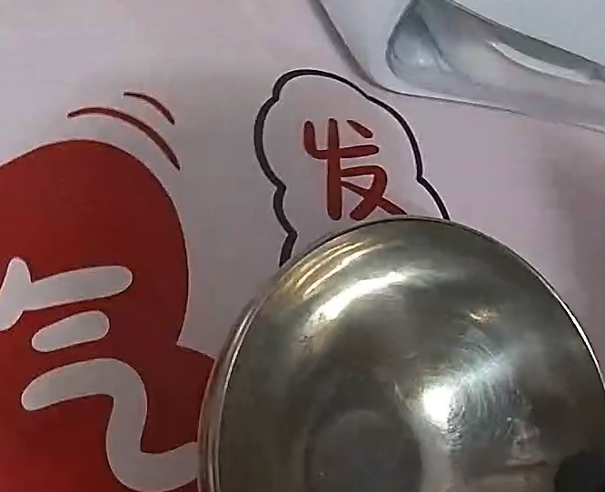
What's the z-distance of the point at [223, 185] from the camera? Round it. The camera is 21 centimetres from the point at [223, 185].
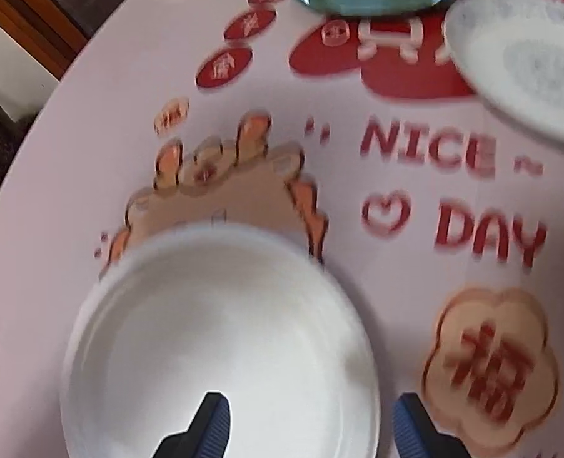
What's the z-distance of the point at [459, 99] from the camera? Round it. The camera is 25 centimetres from the point at [459, 99].
